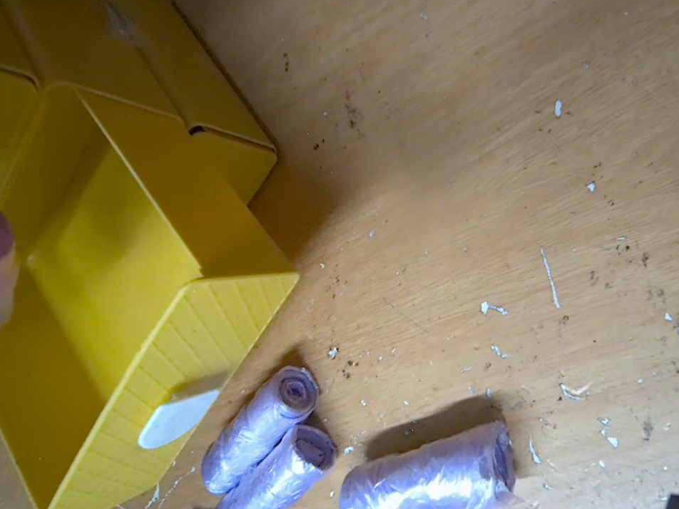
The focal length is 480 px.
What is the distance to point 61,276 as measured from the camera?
0.39 metres

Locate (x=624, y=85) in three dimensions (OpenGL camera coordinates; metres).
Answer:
(0.147, 0.082, -0.225)

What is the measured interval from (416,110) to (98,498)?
0.914 ft

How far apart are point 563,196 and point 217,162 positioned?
8.73 inches

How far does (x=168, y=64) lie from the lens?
1.162 ft

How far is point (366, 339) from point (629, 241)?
0.17 metres

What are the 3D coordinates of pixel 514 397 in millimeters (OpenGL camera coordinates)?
(100, -76, -257)

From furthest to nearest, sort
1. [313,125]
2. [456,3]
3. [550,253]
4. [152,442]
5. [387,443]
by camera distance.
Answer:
[313,125]
[387,443]
[456,3]
[152,442]
[550,253]

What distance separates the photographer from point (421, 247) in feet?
0.98

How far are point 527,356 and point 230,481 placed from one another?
0.23 m

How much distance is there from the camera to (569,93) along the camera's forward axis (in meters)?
0.24

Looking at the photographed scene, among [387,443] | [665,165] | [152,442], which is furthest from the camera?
[387,443]

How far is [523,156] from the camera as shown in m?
0.26

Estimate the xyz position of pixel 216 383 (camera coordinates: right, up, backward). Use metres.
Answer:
(-0.065, -0.068, -0.286)

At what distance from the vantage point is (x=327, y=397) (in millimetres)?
342

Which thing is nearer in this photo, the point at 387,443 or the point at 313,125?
the point at 387,443

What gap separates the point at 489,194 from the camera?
270 mm

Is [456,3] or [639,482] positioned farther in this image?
[456,3]

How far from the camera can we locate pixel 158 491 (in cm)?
45.7

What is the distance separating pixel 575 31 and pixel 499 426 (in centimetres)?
20.6

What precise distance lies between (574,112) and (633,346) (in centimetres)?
11.9

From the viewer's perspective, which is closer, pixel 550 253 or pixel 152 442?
pixel 550 253

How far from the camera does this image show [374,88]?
32.4cm
